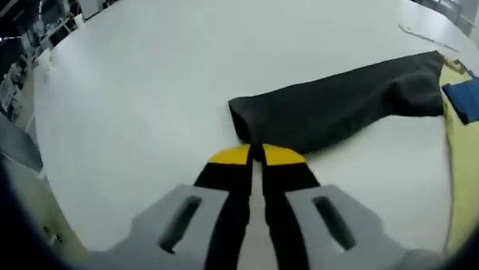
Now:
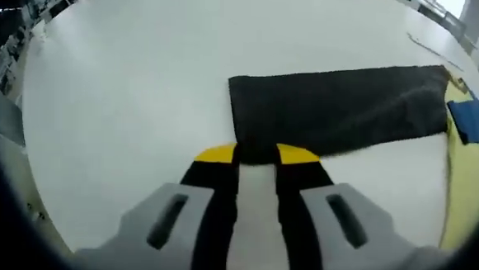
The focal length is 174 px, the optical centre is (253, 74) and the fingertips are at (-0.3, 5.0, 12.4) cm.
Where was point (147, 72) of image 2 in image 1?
[152, 92]
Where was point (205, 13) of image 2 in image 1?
[202, 32]
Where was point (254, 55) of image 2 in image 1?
[249, 68]
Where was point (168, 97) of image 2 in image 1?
[173, 114]
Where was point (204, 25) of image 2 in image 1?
[201, 44]
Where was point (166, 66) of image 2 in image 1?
[168, 86]
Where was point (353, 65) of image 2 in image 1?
[344, 65]
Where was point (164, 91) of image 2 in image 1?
[169, 109]
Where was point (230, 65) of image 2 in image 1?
[227, 80]
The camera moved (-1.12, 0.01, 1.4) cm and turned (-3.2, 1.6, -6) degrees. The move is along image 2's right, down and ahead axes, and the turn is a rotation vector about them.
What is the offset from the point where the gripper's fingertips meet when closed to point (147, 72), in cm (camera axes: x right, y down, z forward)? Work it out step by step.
Match in image 1: (152, 92)
Lens distortion: too large to triangulate
Depth ~ 18.1 cm
Right of the camera ~ -12.7 cm
Down from the camera ~ -0.2 cm
From the fingertips = (right, down, depth) - fingertips = (-12.7, -0.2, 18.1) - (-0.3, 5.0, 12.4) = (-12.4, -5.2, 5.7) cm
Between the fingers? no
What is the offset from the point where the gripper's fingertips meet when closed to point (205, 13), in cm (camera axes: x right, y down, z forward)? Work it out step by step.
Match in image 1: (202, 32)
Lens distortion: small
Corrected for the turn = (202, 32) rotated by (3.2, -1.6, 6) degrees = (201, 16)
Disparity in x = 201 - 205 = -4 px, too small to triangulate
Depth ~ 30.2 cm
Right of the camera ~ -9.0 cm
Down from the camera ~ -11.3 cm
From the fingertips = (right, down, depth) - fingertips = (-9.0, -11.3, 30.2) - (-0.3, 5.0, 12.4) = (-8.7, -16.3, 17.8) cm
Between the fingers? no
